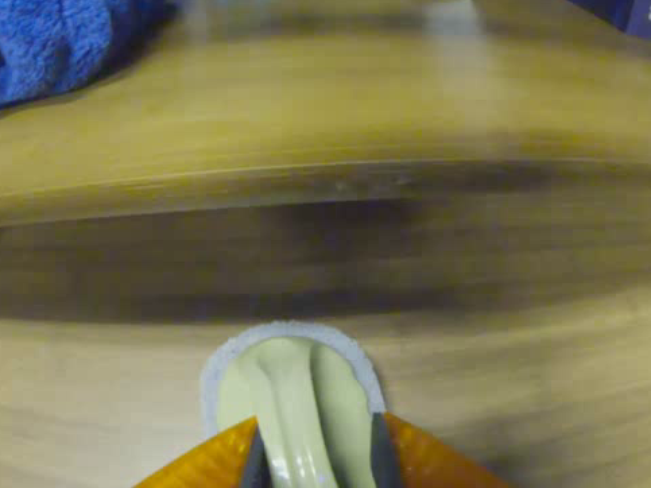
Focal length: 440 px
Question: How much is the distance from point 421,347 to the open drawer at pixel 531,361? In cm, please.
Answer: about 5.3 centimeters

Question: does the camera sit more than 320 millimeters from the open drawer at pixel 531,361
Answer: no

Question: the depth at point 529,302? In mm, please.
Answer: about 199 millimeters

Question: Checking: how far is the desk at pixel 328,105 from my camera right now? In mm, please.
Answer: about 125 millimeters

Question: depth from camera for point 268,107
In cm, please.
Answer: about 12.6 centimeters

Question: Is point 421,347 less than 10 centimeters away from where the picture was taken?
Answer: no

